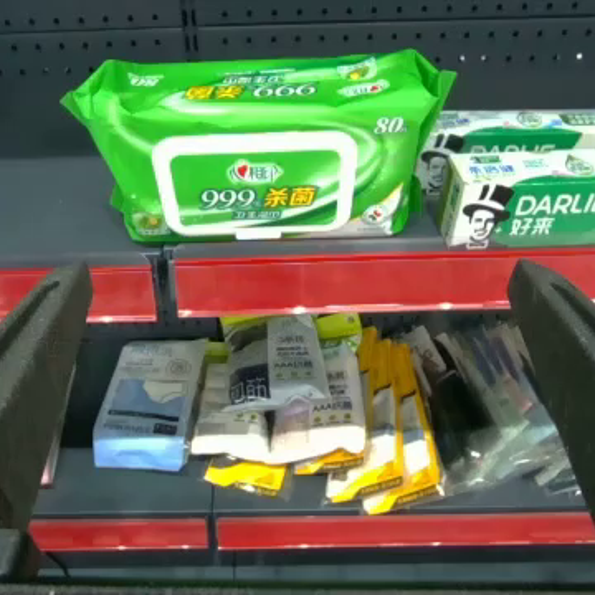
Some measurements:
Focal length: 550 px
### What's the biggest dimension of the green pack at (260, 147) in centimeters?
18.5 cm.

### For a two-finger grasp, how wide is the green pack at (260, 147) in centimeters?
10.9 cm.

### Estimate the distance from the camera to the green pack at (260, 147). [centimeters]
31.1 cm.

